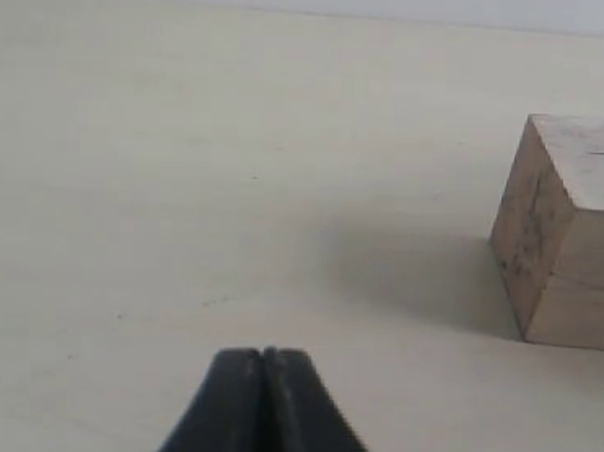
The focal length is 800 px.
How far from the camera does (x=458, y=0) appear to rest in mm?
661

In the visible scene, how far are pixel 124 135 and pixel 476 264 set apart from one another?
0.734ft

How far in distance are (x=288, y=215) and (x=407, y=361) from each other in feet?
0.37

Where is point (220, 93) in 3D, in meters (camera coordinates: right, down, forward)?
(-0.056, -0.091, 0.543)

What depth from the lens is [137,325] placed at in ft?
1.18

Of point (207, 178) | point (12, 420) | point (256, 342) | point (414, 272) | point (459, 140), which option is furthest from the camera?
point (459, 140)

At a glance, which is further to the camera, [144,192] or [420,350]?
[144,192]

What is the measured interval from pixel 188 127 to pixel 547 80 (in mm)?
276

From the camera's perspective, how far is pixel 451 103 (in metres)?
0.56

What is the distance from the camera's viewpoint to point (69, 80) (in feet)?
1.76

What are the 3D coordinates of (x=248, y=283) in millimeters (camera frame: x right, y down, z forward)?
(-26, 28, 388)

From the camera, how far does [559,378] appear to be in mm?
357

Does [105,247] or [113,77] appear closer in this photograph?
[105,247]

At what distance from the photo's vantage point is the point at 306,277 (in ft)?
1.30

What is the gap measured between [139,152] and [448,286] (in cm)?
19.9

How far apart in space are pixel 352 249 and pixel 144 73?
0.23 metres

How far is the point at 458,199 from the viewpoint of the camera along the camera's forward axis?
1.506 ft

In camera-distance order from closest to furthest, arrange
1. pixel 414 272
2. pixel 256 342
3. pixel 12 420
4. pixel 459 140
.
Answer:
1. pixel 12 420
2. pixel 256 342
3. pixel 414 272
4. pixel 459 140

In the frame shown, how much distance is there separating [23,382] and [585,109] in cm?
41.6

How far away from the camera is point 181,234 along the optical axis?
1.358 ft

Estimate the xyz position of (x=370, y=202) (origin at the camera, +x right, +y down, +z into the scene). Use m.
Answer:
(0.038, -0.013, 0.449)

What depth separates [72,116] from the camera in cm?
50.1

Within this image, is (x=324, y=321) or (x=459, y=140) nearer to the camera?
(x=324, y=321)
